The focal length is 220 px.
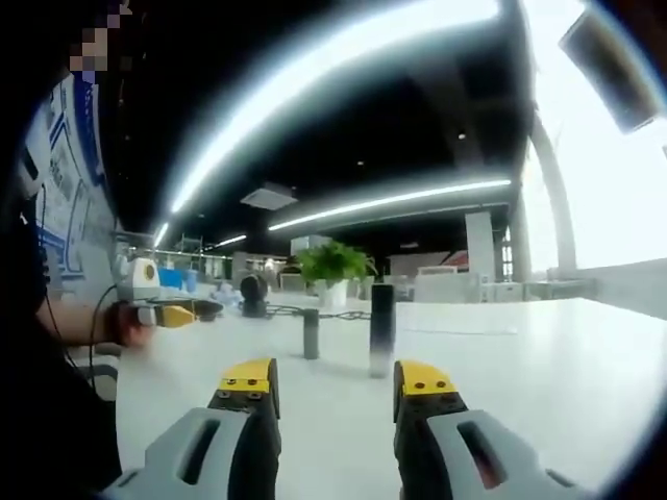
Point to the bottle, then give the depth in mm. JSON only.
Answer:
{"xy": [381, 329], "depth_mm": 258}

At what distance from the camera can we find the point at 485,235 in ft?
13.391

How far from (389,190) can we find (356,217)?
3.941 feet

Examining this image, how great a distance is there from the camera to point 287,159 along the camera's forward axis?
2912 mm

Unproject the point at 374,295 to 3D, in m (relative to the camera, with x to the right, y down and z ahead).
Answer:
(0.038, 0.048, 0.269)

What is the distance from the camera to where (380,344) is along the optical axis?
256 mm

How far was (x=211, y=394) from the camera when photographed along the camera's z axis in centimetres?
17.4

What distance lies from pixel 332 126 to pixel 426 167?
5.124ft

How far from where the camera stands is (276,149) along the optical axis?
2.655 metres

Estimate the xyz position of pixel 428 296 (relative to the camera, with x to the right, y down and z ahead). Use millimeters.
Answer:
(592, 280, 1447)

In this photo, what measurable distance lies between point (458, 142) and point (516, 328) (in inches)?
109.01

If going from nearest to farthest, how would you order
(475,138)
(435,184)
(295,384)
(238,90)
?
(295,384) → (238,90) → (475,138) → (435,184)

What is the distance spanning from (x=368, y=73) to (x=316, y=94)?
0.574 meters

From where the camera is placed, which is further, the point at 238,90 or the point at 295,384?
the point at 238,90

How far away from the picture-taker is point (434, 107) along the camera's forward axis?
72.32 inches

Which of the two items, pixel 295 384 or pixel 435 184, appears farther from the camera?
pixel 435 184

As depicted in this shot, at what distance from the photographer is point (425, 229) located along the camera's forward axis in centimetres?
495.1

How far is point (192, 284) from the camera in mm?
1221
